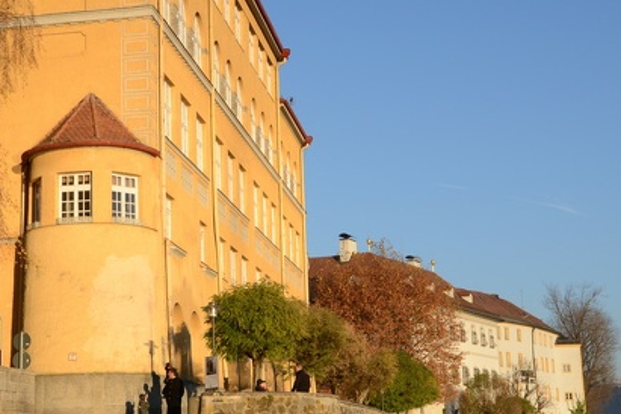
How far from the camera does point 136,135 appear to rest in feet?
112

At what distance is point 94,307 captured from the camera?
31732mm

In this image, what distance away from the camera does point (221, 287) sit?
138 ft

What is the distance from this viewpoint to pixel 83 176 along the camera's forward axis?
108 feet

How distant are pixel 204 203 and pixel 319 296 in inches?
1149

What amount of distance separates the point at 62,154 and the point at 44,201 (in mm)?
1322

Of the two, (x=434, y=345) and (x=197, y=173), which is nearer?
(x=197, y=173)

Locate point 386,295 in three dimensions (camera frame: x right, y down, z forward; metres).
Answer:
(3.97, 4.66, 67.14)

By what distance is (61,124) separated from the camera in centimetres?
3410

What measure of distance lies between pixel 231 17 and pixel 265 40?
295 inches

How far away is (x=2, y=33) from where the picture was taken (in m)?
24.7

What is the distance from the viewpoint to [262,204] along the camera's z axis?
52.8 m

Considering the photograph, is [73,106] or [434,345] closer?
[73,106]

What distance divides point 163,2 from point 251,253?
15.3 meters

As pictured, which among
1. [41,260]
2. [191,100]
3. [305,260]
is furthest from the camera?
[305,260]

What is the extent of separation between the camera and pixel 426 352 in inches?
2643

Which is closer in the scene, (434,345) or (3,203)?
(3,203)

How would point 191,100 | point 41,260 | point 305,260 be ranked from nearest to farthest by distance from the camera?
1. point 41,260
2. point 191,100
3. point 305,260

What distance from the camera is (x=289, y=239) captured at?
6092 centimetres

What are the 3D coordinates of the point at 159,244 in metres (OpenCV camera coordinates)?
(-4.14, 1.02, 34.35)

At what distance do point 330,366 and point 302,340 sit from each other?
6.16ft

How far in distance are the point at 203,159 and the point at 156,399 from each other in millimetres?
11185

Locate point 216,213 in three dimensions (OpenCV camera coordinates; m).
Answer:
(-3.15, 0.23, 42.22)
